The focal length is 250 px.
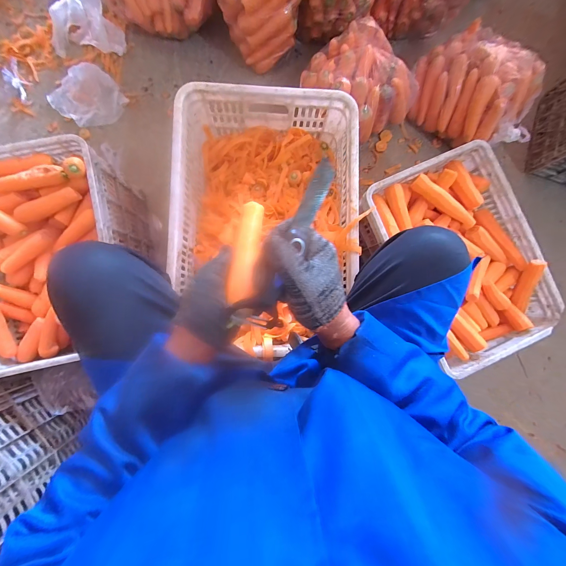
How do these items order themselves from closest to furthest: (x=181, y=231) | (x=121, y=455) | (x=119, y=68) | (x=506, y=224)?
(x=121, y=455) < (x=181, y=231) < (x=506, y=224) < (x=119, y=68)

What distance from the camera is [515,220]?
0.655 m

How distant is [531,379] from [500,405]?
162 mm

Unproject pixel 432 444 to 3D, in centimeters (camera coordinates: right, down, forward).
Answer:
(12.0, 13.1, 20.1)

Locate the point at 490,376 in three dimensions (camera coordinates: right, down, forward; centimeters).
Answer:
(75.9, 34.3, 91.3)

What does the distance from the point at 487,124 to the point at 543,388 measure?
3.139 ft

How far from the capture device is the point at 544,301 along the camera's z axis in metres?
0.650

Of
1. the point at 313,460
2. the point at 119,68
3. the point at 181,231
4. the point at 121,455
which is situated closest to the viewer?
the point at 313,460

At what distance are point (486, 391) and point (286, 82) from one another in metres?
1.379

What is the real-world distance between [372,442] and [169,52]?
1.304 meters

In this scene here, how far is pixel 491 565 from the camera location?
130mm

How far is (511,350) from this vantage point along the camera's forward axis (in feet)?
2.012

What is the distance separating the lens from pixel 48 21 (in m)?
0.905

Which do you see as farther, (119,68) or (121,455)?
(119,68)

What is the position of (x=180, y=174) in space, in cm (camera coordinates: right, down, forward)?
(-22.8, -24.3, 55.6)

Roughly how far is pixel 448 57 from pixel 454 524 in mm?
1162

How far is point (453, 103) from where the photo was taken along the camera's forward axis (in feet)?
2.760

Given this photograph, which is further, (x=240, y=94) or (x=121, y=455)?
(x=240, y=94)

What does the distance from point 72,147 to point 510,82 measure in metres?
1.221

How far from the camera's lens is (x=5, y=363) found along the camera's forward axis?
0.615 m

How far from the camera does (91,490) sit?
25.1cm

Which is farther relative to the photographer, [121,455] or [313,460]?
[121,455]

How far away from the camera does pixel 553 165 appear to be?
889 millimetres
